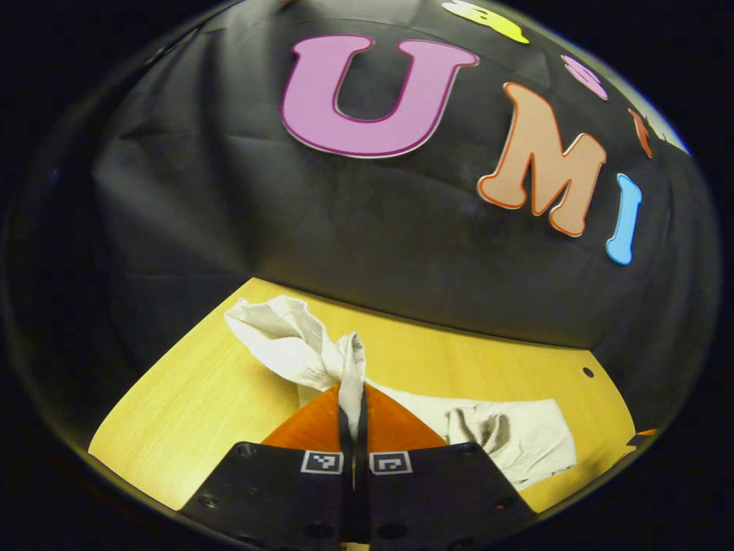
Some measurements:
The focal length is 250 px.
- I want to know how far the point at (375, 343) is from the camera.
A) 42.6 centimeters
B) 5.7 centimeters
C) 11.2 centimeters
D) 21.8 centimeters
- A) 42.6 centimeters
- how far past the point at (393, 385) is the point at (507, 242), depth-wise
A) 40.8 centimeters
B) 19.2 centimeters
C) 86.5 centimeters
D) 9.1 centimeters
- D) 9.1 centimeters
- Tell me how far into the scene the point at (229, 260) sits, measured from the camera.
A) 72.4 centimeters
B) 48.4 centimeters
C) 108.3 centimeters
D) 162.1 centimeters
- B) 48.4 centimeters
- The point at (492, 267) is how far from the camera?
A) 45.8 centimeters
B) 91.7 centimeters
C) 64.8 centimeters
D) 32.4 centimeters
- A) 45.8 centimeters
